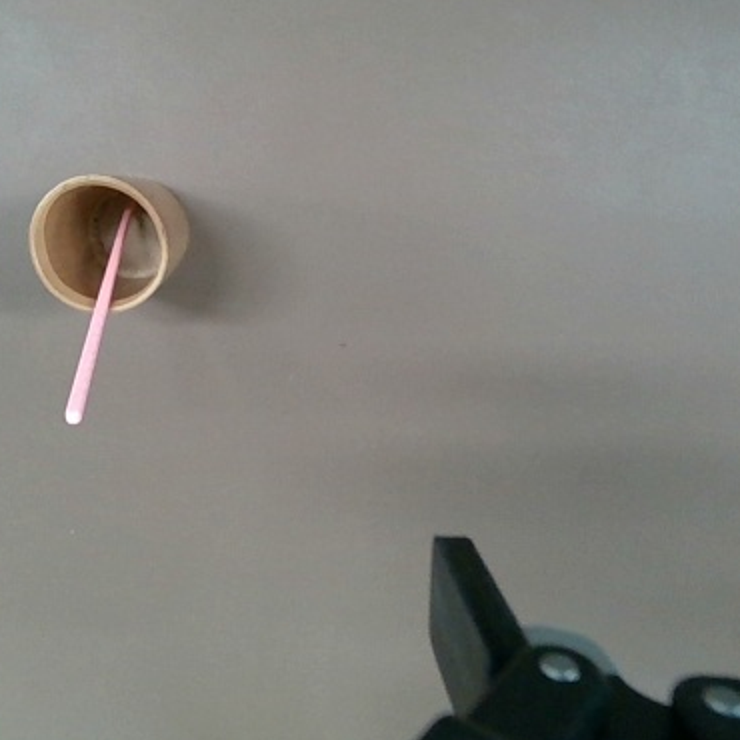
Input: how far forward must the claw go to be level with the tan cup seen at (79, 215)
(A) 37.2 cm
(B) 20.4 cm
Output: (A) 37.2 cm
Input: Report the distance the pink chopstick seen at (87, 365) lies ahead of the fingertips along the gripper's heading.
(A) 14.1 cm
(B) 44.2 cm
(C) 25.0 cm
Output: (C) 25.0 cm
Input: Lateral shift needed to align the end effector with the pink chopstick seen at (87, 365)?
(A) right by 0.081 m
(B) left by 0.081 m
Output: (B) left by 0.081 m
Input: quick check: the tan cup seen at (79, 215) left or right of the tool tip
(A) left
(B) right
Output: (A) left
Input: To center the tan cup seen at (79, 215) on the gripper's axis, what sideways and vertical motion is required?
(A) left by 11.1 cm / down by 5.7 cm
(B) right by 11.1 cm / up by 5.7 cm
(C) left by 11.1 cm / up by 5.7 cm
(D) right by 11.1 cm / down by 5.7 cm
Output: (C) left by 11.1 cm / up by 5.7 cm
